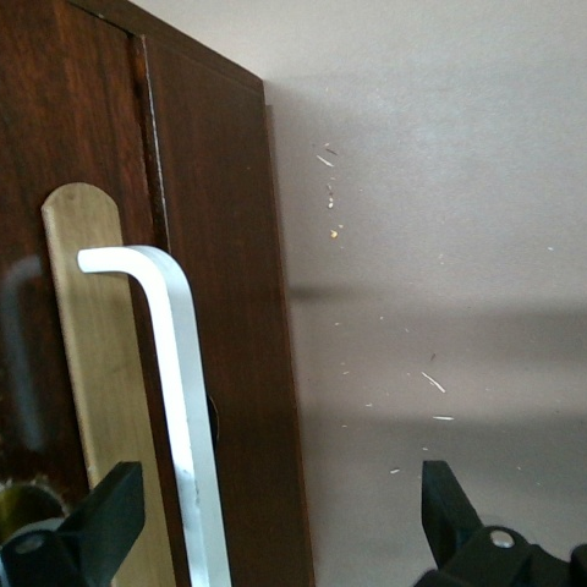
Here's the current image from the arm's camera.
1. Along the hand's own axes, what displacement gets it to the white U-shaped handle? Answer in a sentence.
It's 3.6 cm left, 7.3 cm up and 1.9 cm back.
